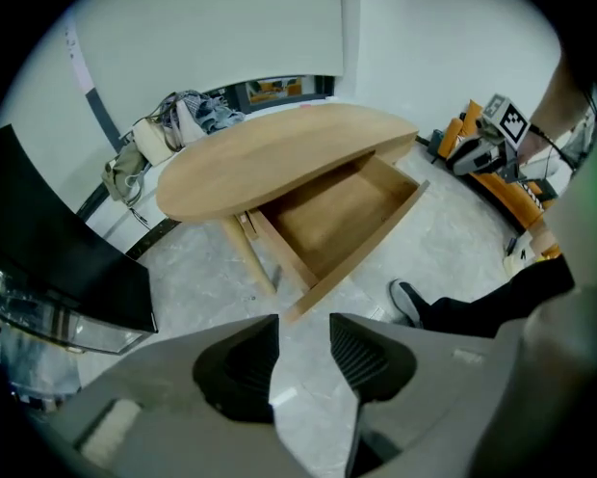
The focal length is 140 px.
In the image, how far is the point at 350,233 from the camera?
0.904 feet

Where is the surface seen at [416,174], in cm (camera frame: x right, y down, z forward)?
(101.1, -55.3, 98.5)

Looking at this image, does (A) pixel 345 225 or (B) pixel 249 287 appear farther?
(B) pixel 249 287

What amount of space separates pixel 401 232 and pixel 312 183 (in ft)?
1.941

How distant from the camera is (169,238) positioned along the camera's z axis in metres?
0.740

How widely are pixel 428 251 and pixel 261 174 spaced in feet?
2.720

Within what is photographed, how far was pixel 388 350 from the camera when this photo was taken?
0.162ft

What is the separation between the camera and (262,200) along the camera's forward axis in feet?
0.632

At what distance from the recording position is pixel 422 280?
0.518 meters

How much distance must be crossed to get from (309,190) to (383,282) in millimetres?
483

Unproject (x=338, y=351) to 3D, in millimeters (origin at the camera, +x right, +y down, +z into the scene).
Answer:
(27, 77, 83)

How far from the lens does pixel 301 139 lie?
0.291 m

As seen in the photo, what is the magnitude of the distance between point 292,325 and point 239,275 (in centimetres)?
30.7

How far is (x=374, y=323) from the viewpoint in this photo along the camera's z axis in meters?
0.073

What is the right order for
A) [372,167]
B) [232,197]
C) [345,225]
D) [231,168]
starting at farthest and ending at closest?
[372,167] → [345,225] → [231,168] → [232,197]

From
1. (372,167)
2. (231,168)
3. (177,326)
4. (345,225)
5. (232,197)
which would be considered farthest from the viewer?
(177,326)

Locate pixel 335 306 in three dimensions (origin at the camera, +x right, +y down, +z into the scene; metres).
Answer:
(0.138, 0.255, 0.505)

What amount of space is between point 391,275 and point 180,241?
1.116 m

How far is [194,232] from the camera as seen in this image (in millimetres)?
748

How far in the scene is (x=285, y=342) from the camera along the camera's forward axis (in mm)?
449

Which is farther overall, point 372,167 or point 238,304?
point 238,304

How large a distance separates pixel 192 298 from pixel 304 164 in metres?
0.707

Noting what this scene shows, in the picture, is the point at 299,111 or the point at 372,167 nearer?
the point at 372,167
